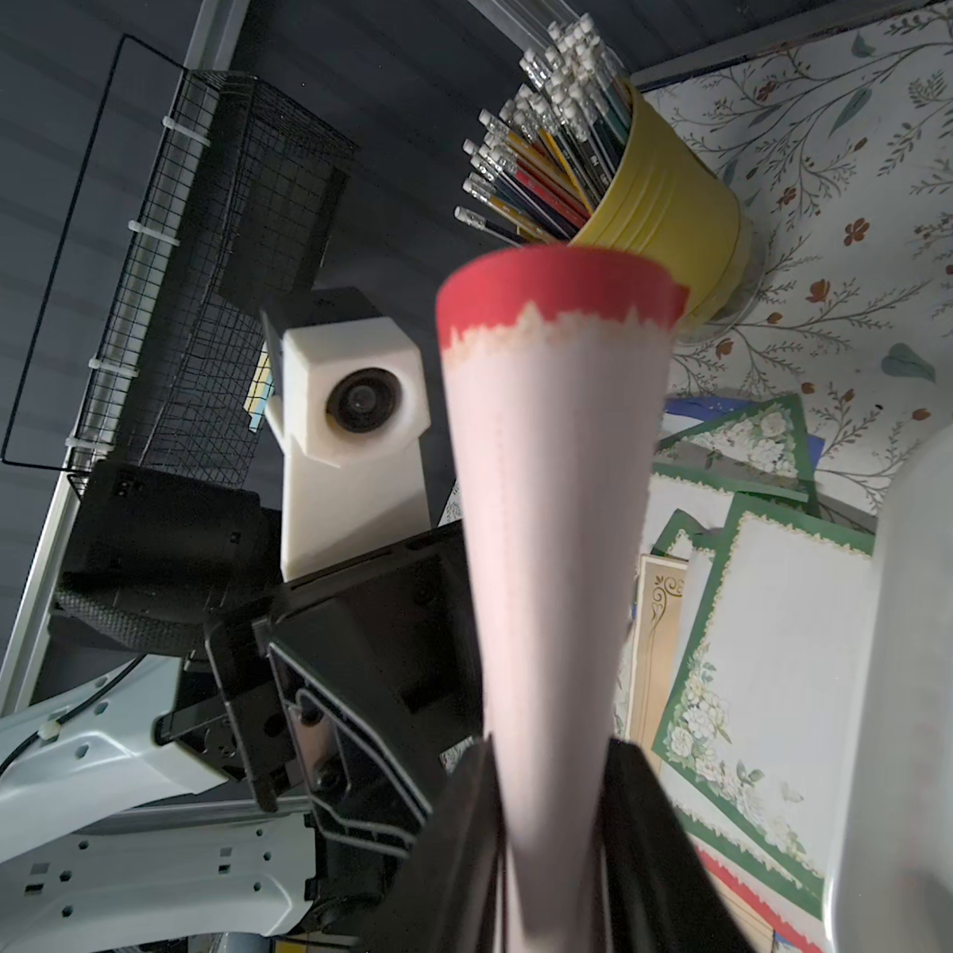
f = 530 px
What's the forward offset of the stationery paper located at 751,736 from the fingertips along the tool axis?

15.1 cm

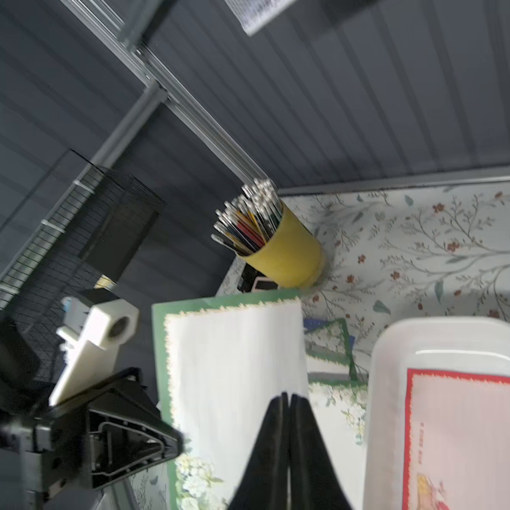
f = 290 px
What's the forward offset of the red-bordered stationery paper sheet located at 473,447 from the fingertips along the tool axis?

11.8 cm

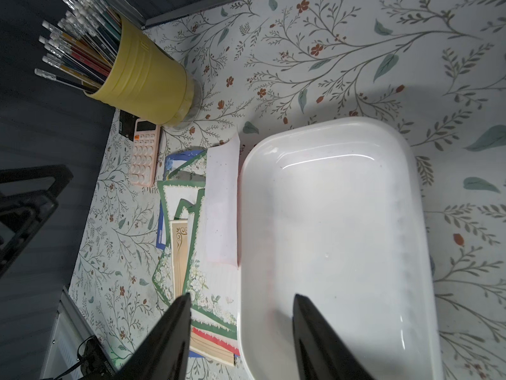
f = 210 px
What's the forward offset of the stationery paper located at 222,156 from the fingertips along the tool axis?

21.6 cm

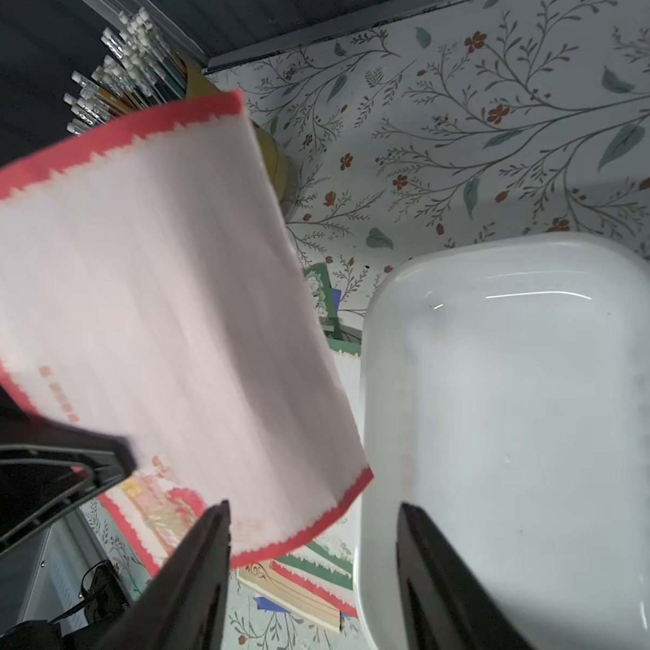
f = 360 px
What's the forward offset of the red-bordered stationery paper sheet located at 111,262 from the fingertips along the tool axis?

4.3 cm

